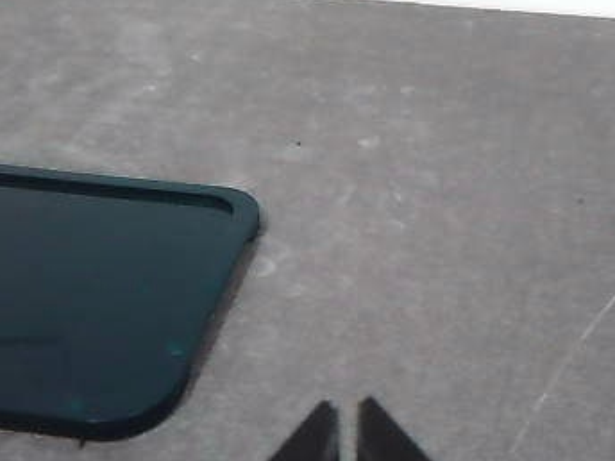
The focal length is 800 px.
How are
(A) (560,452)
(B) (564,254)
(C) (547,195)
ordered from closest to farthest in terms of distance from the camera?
(A) (560,452) → (B) (564,254) → (C) (547,195)

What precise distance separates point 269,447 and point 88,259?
0.133m

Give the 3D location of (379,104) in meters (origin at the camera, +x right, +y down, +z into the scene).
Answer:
(0.047, -0.081, 0.517)

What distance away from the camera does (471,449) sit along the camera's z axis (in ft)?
0.893

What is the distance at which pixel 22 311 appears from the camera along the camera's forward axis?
32.6cm

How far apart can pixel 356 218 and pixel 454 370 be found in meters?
0.115

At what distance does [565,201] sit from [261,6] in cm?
36.3

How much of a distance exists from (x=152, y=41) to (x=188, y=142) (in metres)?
0.166

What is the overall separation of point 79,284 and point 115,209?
0.200ft

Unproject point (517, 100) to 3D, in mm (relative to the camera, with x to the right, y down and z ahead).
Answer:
(138, -85, 524)

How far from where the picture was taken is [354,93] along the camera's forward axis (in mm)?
530

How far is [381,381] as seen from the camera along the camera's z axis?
11.79 inches

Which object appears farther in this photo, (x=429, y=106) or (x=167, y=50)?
(x=167, y=50)

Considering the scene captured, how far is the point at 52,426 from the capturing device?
0.905 ft

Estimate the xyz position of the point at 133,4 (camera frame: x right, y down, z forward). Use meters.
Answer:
(-0.143, -0.186, 0.673)

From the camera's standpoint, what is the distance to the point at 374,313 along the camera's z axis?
1.096 feet

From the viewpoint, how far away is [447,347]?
0.317 metres

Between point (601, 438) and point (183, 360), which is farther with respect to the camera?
point (183, 360)

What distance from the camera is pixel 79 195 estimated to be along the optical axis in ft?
1.329

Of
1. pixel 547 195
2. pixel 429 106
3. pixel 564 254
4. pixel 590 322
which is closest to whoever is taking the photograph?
pixel 590 322

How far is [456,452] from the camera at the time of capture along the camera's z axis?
0.270m

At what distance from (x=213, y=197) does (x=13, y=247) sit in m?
0.094

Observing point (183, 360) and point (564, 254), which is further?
point (564, 254)
